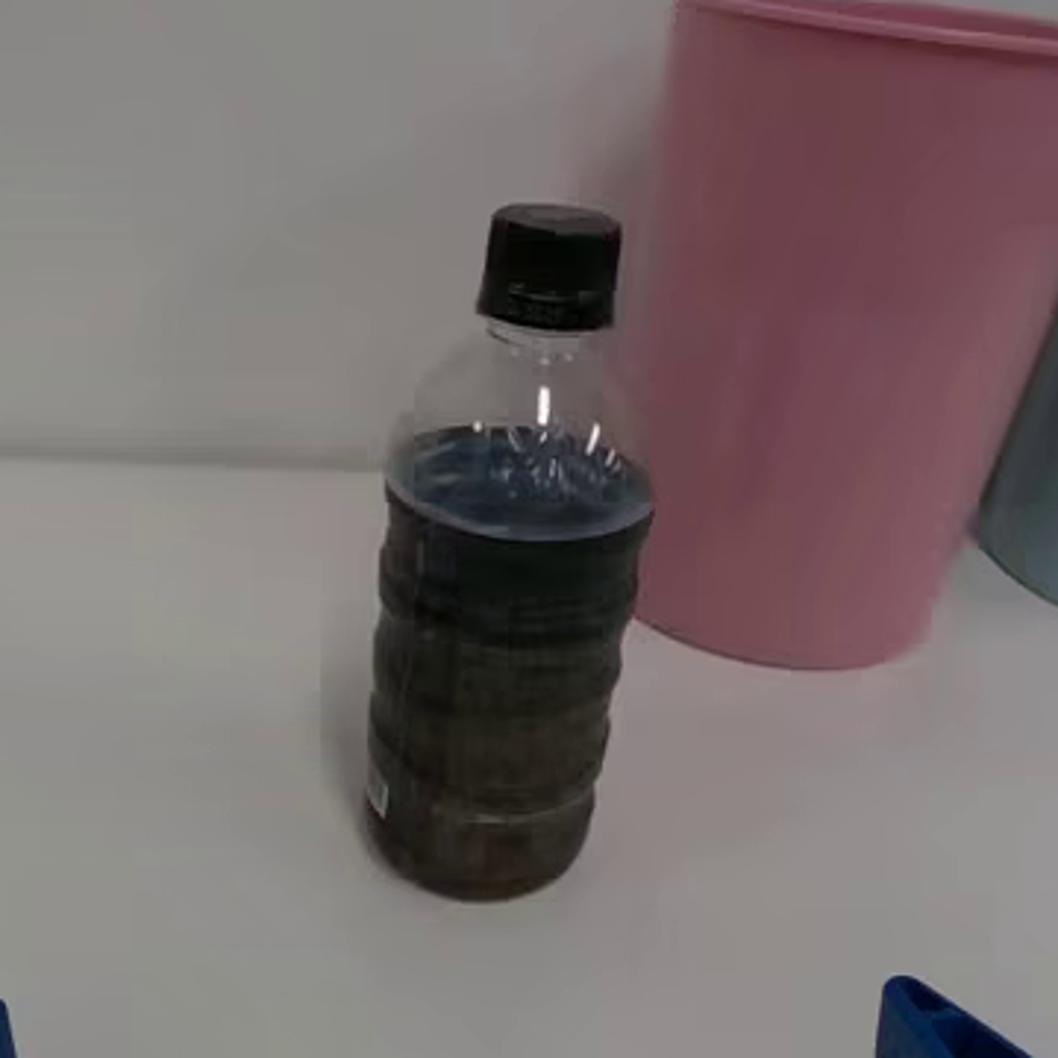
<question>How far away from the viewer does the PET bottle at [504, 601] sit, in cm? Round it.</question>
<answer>Close to 28 centimeters.</answer>
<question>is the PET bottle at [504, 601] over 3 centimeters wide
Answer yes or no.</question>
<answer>Yes.</answer>
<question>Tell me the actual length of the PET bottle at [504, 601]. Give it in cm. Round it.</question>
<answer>18 centimeters.</answer>
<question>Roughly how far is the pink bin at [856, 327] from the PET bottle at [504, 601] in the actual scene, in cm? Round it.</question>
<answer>Roughly 19 centimeters.</answer>
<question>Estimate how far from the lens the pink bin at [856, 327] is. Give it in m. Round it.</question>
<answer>That's 0.38 meters.</answer>
